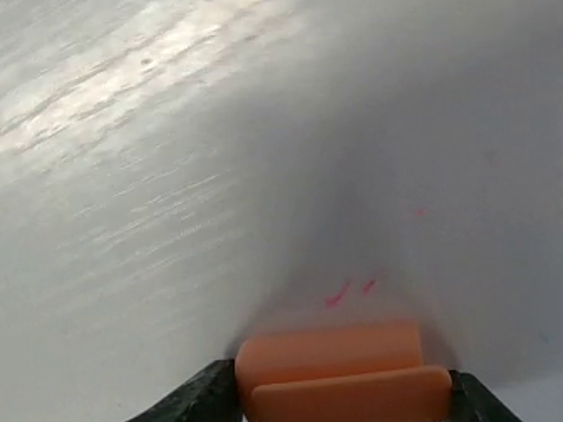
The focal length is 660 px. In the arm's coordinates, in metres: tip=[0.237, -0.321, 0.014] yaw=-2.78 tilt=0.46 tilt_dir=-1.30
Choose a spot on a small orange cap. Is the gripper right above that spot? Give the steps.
Small orange cap: at (340, 379)
Spot straight below the gripper: (341, 382)
Offset right in the image ≈ 0.000 m
Offset up in the image ≈ 0.011 m
Image right, in the arm's axes = (cos(yaw), sin(yaw)) = (cos(-2.78), sin(-2.78)) = (-0.935, -0.354)
Image up, in the arm's axes = (-sin(yaw), cos(yaw)) = (0.354, -0.935)
Move = offset right · image right + offset up · image up = 0.000 · (-0.935, -0.354) + 0.011 · (0.354, -0.935) = (0.004, -0.010) m
Target = tip + move = (0.237, -0.321) + (0.004, -0.010) = (0.241, -0.331) m
Length of the move = √(0.004² + (-0.010)²) = 0.011 m
Lined up (within 0.02 m)? 0.011 < 0.02, so yes
